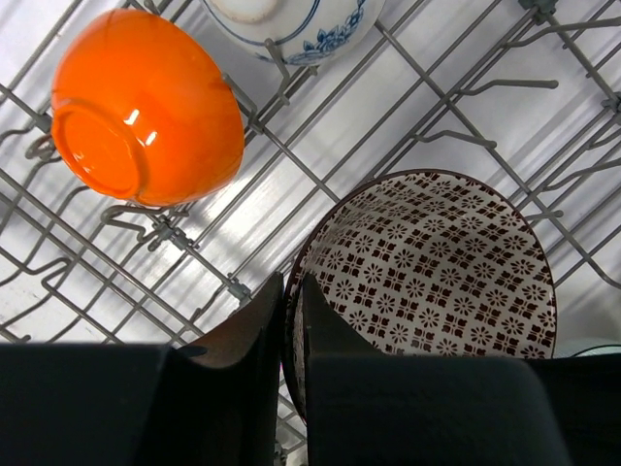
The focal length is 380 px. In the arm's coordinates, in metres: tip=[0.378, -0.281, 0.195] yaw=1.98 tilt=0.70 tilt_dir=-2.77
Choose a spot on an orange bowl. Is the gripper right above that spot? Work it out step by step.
Orange bowl: pixel (147, 128)
Going straight down, the gripper lands at: (293, 280)
Offset right in the image: about -0.074 m
Offset up in the image: about 0.063 m
Image right, in the arm's axes = (cos(yaw), sin(yaw)) = (cos(1.98), sin(1.98)) = (-0.398, 0.917)
Image up, in the arm's axes = (-sin(yaw), cos(yaw)) = (-0.917, -0.398)
Move = offset right * image right + offset up * image up = -0.074 * (-0.398, 0.917) + 0.063 * (-0.917, -0.398) = (-0.028, -0.093) m
Target = tip + move = (0.378, -0.281) + (-0.028, -0.093) = (0.350, -0.374) m
Length of the move = sqrt((-0.028)^2 + (-0.093)^2) = 0.097 m
Lined up (within 0.02 m)? 0.097 >= 0.02, so no
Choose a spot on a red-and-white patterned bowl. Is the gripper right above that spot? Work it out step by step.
Red-and-white patterned bowl: pixel (425, 259)
Going straight down, the gripper lands at: (293, 280)
Offset right in the image: about 0.065 m
Offset up in the image: about -0.001 m
Image right, in the arm's axes = (cos(yaw), sin(yaw)) = (cos(1.98), sin(1.98)) = (-0.398, 0.917)
Image up, in the arm's axes = (-sin(yaw), cos(yaw)) = (-0.917, -0.398)
Move = offset right * image right + offset up * image up = 0.065 * (-0.398, 0.917) + (-0.001) * (-0.917, -0.398) = (-0.025, 0.060) m
Target = tip + move = (0.378, -0.281) + (-0.025, 0.060) = (0.353, -0.221) m
Length of the move = sqrt((-0.025)^2 + 0.060^2) = 0.065 m
Lined up (within 0.02 m)? 0.065 >= 0.02, so no
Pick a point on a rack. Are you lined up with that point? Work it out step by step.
Rack: pixel (128, 252)
Going straight down, the gripper lands at: (293, 280)
Offset right in the image: about -0.138 m
Offset up in the image: about -0.026 m (measured in the arm's xy plane; from this camera angle, the point appears above the landing spot)
Image right, in the arm's axes = (cos(yaw), sin(yaw)) = (cos(1.98), sin(1.98)) = (-0.398, 0.917)
Image up, in the arm's axes = (-sin(yaw), cos(yaw)) = (-0.917, -0.398)
Move = offset right * image right + offset up * image up = -0.138 * (-0.398, 0.917) + (-0.026) * (-0.917, -0.398) = (0.079, -0.116) m
Target = tip + move = (0.378, -0.281) + (0.079, -0.116) = (0.457, -0.397) m
Length of the move = sqrt(0.079^2 + (-0.116)^2) = 0.140 m
Lined up (within 0.02 m)? 0.140 >= 0.02, so no
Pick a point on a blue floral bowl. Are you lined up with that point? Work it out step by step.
Blue floral bowl: pixel (311, 31)
Going straight down, the gripper lands at: (293, 280)
Offset right in the image: about 0.008 m
Offset up in the image: about 0.112 m
Image right, in the arm's axes = (cos(yaw), sin(yaw)) = (cos(1.98), sin(1.98)) = (-0.398, 0.917)
Image up, in the arm's axes = (-sin(yaw), cos(yaw)) = (-0.917, -0.398)
Move = offset right * image right + offset up * image up = 0.008 * (-0.398, 0.917) + 0.112 * (-0.917, -0.398) = (-0.106, -0.037) m
Target = tip + move = (0.378, -0.281) + (-0.106, -0.037) = (0.272, -0.318) m
Length of the move = sqrt((-0.106)^2 + (-0.037)^2) = 0.112 m
Lined up (within 0.02 m)? 0.112 >= 0.02, so no
